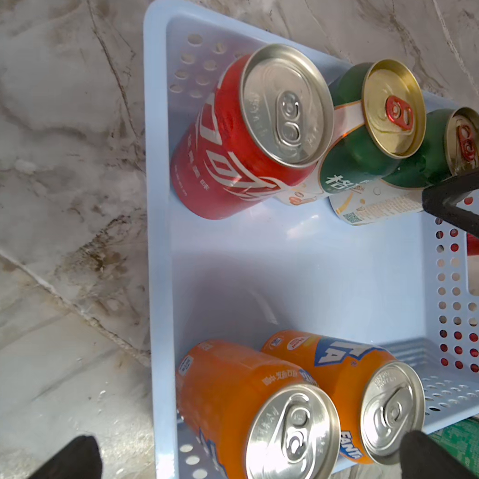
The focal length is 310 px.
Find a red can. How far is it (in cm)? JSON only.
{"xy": [255, 140], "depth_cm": 14.0}
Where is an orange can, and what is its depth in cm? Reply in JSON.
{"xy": [259, 414], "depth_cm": 14.0}
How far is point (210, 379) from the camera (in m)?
0.179
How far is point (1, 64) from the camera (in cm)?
19.0
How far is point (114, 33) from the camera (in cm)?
22.0
